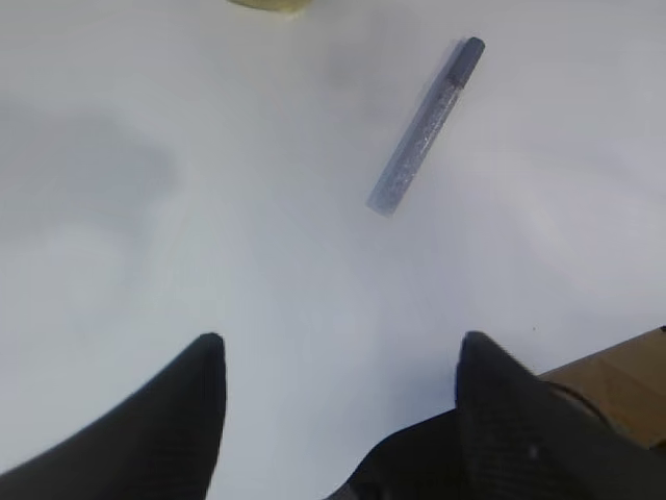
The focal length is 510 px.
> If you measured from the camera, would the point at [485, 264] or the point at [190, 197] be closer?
The point at [190, 197].
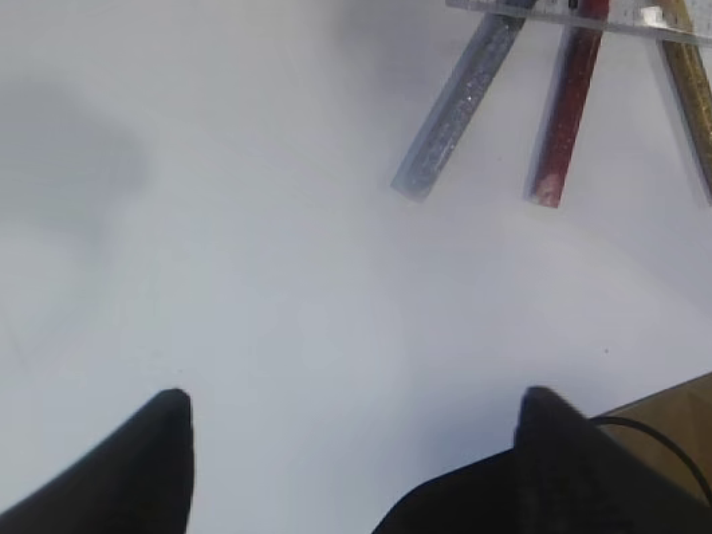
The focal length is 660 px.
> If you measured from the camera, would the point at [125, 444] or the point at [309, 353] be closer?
The point at [125, 444].
